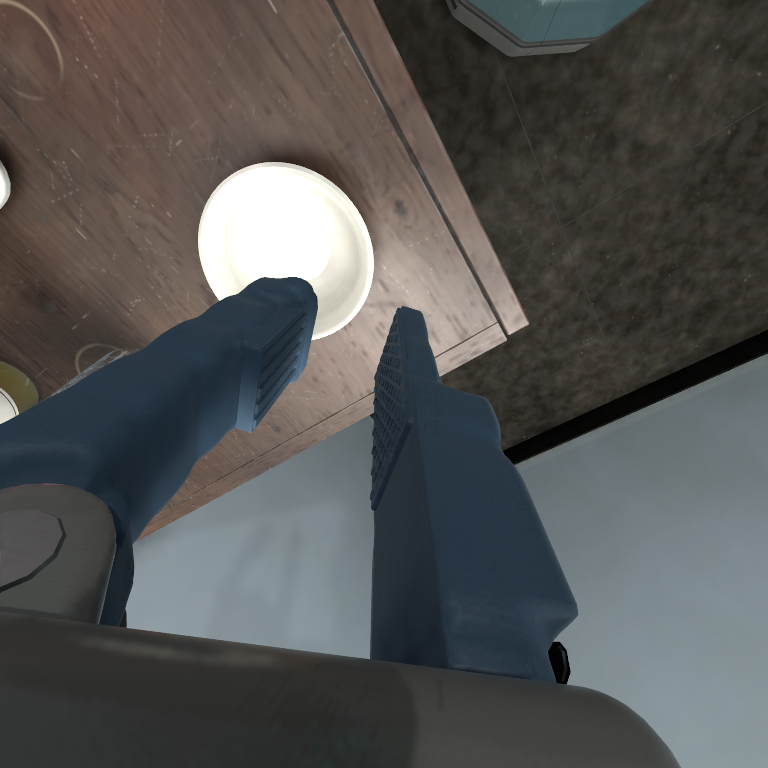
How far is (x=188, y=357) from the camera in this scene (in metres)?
0.076

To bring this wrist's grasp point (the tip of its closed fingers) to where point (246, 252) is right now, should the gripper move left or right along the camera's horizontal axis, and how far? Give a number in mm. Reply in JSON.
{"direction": "left", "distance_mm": 89}

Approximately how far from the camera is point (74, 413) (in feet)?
0.182

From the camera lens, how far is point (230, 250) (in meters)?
0.234

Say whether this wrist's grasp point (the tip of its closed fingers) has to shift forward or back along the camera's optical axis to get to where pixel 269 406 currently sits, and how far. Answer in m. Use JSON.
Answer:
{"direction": "back", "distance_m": 0.034}

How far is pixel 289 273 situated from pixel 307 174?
0.074 metres

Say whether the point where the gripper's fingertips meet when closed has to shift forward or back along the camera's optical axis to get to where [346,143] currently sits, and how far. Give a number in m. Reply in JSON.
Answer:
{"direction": "forward", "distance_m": 0.079}

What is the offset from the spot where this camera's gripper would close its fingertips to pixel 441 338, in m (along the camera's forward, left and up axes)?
(0.144, -0.044, 0.019)

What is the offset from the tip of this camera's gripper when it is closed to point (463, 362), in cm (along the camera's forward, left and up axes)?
(15.5, -6.4, 0.1)

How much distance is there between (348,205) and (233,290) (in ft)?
0.299

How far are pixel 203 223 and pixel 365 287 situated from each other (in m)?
0.095

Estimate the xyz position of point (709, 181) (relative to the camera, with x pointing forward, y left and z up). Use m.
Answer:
(0.959, -0.832, 0.518)

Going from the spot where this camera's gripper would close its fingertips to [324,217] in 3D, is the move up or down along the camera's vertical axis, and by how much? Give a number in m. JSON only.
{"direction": "up", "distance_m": 0.088}

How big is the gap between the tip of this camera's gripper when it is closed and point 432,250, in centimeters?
13.8

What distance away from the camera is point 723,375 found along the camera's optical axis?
1.151 meters

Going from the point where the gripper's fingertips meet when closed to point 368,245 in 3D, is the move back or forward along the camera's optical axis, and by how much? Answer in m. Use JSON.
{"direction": "forward", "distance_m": 0.067}

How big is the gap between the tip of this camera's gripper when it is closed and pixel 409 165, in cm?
14.6

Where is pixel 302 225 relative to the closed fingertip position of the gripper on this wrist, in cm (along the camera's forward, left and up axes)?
(9.6, 5.2, 8.5)

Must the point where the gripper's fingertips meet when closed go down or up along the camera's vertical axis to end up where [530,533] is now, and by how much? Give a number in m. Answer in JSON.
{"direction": "down", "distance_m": 0.039}

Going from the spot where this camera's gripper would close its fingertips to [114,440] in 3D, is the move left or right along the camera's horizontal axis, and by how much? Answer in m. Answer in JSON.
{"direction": "left", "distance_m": 0.040}
